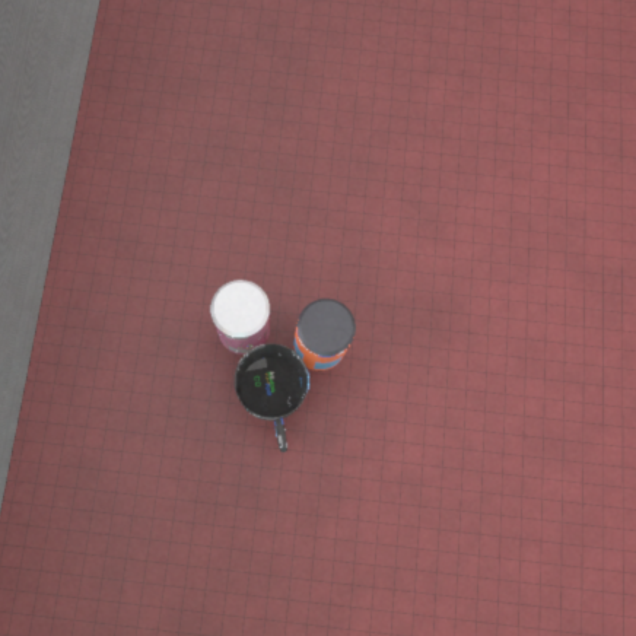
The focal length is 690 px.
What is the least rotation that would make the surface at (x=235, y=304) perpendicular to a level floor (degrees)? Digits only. 90
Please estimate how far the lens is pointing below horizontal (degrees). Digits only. 77
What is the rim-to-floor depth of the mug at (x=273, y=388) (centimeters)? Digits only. 6.9
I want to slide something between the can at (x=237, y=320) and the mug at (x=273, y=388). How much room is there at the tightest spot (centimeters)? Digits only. 0.7
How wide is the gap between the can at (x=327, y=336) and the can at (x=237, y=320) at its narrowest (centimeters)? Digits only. 3.3
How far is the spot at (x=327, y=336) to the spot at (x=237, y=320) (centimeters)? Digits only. 10.2
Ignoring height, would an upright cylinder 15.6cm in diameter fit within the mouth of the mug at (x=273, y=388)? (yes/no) No
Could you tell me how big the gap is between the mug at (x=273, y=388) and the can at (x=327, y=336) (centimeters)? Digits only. 0.6
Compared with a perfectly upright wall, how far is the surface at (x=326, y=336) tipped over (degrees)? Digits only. 90
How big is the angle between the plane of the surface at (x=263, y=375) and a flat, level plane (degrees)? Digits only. 0
